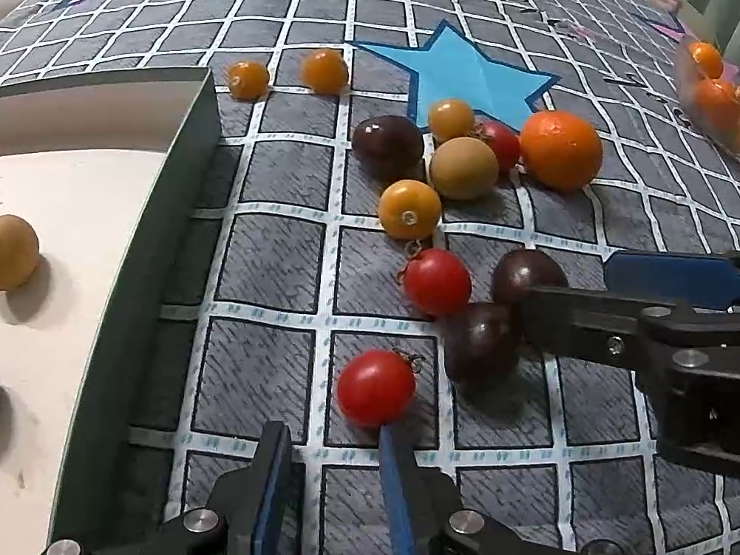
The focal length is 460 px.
Input: The orange seen at 561,147 is how far from the red tomato seen at 376,384? In centimeters, please. Reply in plain English.
Output: The distance of the red tomato seen at 376,384 from the orange seen at 561,147 is about 13.0 centimeters.
Input: Can you estimate how wide the red tomato seen at 376,384 actually is? In centimeters, please. Reply in plain English.
Output: The breadth of the red tomato seen at 376,384 is about 2.2 centimeters.
Input: Checking: how far is the red tomato seen at 376,384 from my camera right now? In centimeters, please. Reply in plain English.
Output: Seen from the camera, the red tomato seen at 376,384 lies at a depth of 12.0 centimeters.
